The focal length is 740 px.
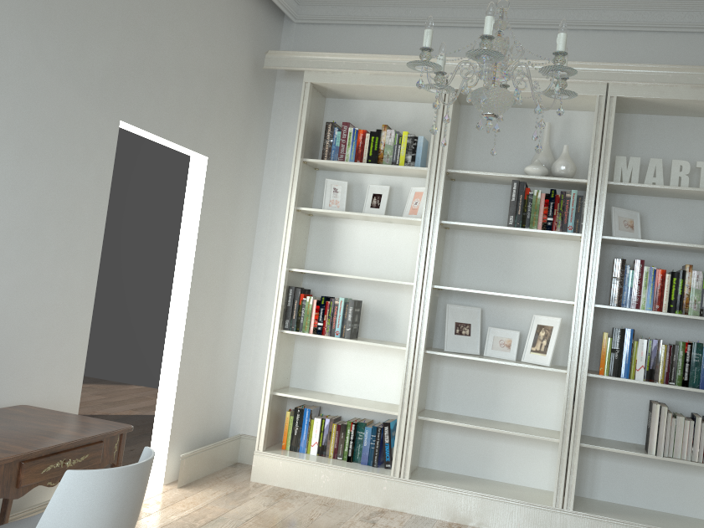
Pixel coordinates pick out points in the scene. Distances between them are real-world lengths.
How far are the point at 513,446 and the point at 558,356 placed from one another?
25.3 inches

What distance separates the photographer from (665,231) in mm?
4535

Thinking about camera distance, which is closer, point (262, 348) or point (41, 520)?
point (41, 520)

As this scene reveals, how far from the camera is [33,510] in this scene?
10.9 feet

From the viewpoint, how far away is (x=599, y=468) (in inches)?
180

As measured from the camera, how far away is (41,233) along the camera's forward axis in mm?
3304

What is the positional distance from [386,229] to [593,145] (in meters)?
1.48

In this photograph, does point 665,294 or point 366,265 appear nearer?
point 665,294

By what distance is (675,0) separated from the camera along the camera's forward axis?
14.9 ft

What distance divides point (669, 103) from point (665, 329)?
4.49 ft

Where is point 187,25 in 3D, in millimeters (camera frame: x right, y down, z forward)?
(-926, -1349, 4213)

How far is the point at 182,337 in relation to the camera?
4.56 meters

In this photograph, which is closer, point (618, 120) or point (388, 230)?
point (618, 120)

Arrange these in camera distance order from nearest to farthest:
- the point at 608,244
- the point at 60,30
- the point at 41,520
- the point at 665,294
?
1. the point at 41,520
2. the point at 60,30
3. the point at 665,294
4. the point at 608,244

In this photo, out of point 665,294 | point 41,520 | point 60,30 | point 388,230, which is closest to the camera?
point 41,520

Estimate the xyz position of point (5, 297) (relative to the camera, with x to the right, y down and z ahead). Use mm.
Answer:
(-1437, 138, 3148)

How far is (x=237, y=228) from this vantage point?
5.07m

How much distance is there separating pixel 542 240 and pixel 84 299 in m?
2.77

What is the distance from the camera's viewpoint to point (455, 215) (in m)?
4.94

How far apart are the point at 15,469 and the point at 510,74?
2092mm

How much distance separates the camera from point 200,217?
15.1ft

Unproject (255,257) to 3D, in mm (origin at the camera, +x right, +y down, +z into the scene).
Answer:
(-687, -49, 5343)

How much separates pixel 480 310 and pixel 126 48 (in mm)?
2599
